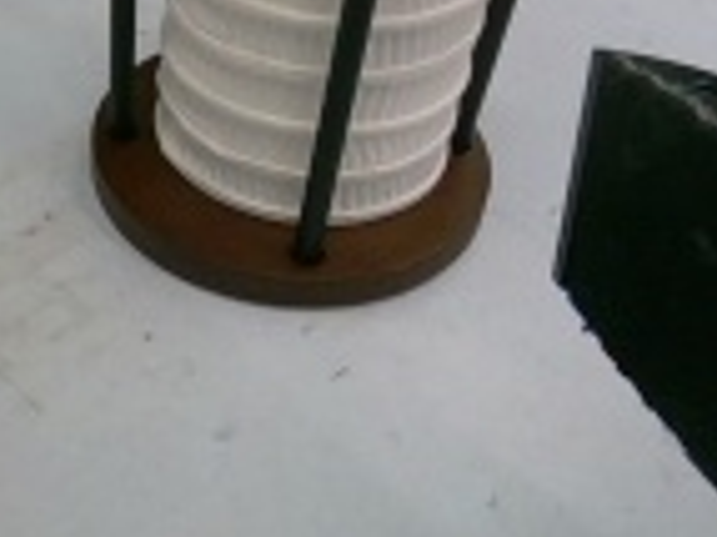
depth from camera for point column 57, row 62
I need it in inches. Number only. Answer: 12.9
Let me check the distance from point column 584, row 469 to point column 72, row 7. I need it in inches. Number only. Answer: 8.5
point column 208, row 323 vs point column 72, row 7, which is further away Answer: point column 72, row 7
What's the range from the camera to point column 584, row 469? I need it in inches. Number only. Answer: 9.9
